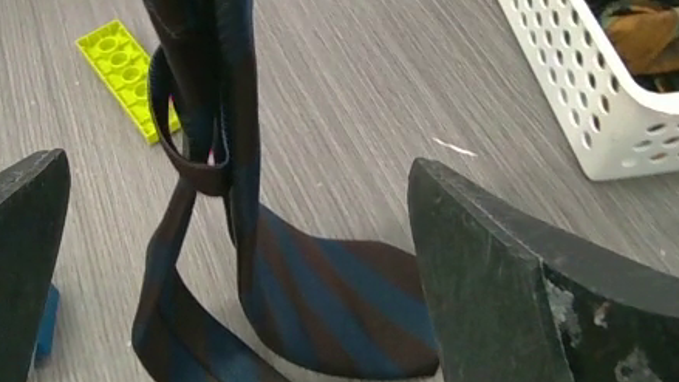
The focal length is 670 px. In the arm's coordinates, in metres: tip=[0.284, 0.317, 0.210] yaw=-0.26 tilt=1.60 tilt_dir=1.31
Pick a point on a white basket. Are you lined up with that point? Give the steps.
White basket: pixel (641, 132)
Spot straight below the gripper: (232, 170)
Error right in the image ≈ 0.181 m
Error up in the image ≈ 0.106 m
Image right, in the arm's axes = (cos(yaw), sin(yaw)) = (cos(-0.26), sin(-0.26)) = (0.966, -0.257)
Image up, in the arm's axes = (-sin(yaw), cos(yaw)) = (0.257, 0.966)
Move = error right × image right + error up × image up = 0.181 × (0.966, -0.257) + 0.106 × (0.257, 0.966) = (0.202, 0.056) m
New position = tip + move = (0.284, 0.317) + (0.202, 0.056) = (0.486, 0.373) m
Distance to move = √(0.202² + 0.056²) = 0.210 m
Lined up (within 0.02 m)? 0.210 ≥ 0.02, so no
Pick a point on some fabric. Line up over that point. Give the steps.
Fabric: pixel (331, 300)
Spot straight below the gripper: (232, 170)
Error right in the image ≈ 0.034 m
Error up in the image ≈ 0.050 m, ignoring height (the point only appears below the landing spot because of the viewpoint)
Image right, in the arm's axes = (cos(yaw), sin(yaw)) = (cos(-0.26), sin(-0.26)) = (0.966, -0.257)
Image up, in the arm's axes = (-sin(yaw), cos(yaw)) = (0.257, 0.966)
Move = error right × image right + error up × image up = 0.034 × (0.966, -0.257) + 0.050 × (0.257, 0.966) = (0.046, 0.040) m
New position = tip + move = (0.284, 0.317) + (0.046, 0.040) = (0.330, 0.357) m
Distance to move = √(0.046² + 0.040²) = 0.061 m
Lined up before moving (within 0.02 m)? 0.061 ≥ 0.02, so no
